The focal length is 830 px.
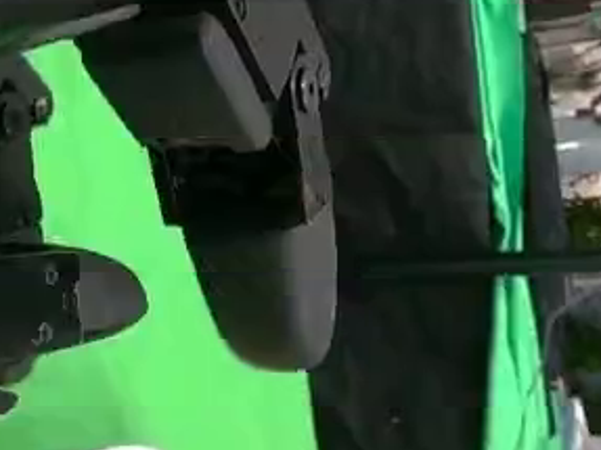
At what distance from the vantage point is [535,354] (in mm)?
1038

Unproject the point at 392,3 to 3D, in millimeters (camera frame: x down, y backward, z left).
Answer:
(-227, -850, -92)

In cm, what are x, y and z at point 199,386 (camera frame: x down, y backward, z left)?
(7.7, -39.1, 4.8)

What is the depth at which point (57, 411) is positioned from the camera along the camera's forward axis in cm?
28.0

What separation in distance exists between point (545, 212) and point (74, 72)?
935mm

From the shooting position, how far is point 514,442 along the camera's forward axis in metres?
0.894

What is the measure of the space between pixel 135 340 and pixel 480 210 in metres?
0.578

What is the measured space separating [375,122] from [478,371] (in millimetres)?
276

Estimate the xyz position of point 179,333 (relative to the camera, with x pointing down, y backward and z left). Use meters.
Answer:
(0.050, -0.376, 0.056)

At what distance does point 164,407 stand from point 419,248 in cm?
55.4

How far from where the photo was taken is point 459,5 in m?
0.837

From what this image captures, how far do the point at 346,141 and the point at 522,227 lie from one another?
0.222 meters

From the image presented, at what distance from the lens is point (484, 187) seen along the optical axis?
33.58 inches

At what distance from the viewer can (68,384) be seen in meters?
0.288

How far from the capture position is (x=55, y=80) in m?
0.299

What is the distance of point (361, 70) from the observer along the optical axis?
2.850ft

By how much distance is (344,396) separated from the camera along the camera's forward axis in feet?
3.010

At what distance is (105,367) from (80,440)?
3.1 centimetres
